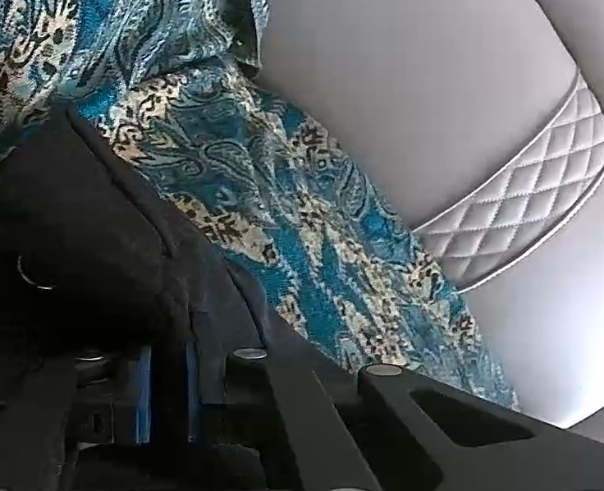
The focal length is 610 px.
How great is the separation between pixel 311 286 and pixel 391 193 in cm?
19.6

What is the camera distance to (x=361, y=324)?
0.386 metres

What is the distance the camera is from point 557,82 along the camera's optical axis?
0.507 m

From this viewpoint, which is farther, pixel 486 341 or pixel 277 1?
pixel 486 341

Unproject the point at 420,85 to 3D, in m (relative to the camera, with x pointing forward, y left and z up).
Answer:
(0.491, -0.102, 0.129)

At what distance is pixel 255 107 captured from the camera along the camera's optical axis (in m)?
0.457

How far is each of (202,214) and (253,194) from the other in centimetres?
4.7

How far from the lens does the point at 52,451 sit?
0.216 feet

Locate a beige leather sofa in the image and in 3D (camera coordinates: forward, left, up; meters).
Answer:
(414, 39), at (0.478, -0.097, 0.165)

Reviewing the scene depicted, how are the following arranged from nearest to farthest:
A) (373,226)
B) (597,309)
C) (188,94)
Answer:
1. (188,94)
2. (373,226)
3. (597,309)

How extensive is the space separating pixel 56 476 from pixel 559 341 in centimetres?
63.1

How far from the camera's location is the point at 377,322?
0.408 m

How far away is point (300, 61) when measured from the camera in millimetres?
482

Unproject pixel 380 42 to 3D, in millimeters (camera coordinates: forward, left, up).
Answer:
(478, -68, 162)

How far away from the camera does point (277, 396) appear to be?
88 mm

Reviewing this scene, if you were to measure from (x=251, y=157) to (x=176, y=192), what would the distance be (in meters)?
0.088

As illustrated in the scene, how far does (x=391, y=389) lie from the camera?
91mm

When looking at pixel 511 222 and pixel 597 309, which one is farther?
pixel 597 309
